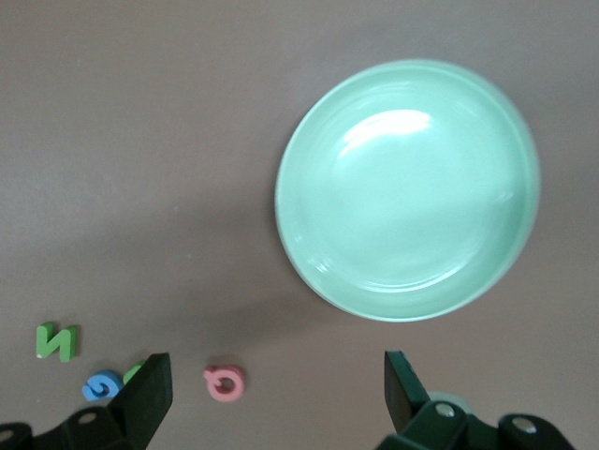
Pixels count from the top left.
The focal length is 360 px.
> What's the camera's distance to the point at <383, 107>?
It's about 28.1 centimeters away.
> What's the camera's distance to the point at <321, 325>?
It's about 32.1 centimeters away.
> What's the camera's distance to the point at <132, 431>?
It's about 11.5 centimeters away.
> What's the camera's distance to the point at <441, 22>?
It's about 27.5 centimeters away.
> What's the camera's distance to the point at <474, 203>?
It's about 29.6 centimeters away.
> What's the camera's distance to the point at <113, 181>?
It's about 29.6 centimeters away.
